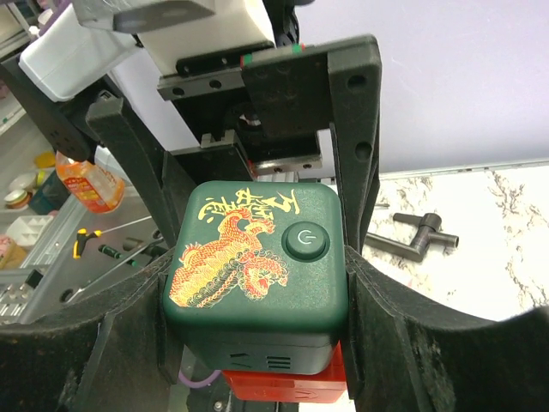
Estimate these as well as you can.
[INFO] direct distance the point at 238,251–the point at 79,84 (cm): 32
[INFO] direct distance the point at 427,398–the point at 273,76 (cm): 13
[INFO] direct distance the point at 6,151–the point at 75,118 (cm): 260
